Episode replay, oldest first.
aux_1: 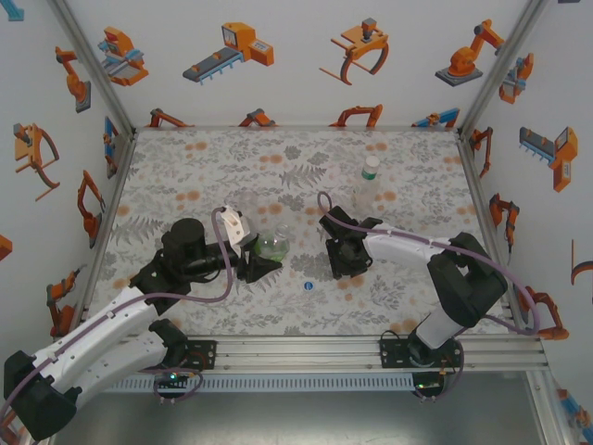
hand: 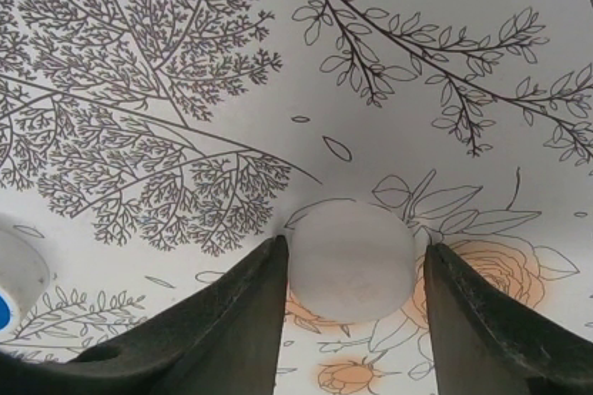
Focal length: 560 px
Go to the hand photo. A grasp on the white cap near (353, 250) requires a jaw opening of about 0.032 m.
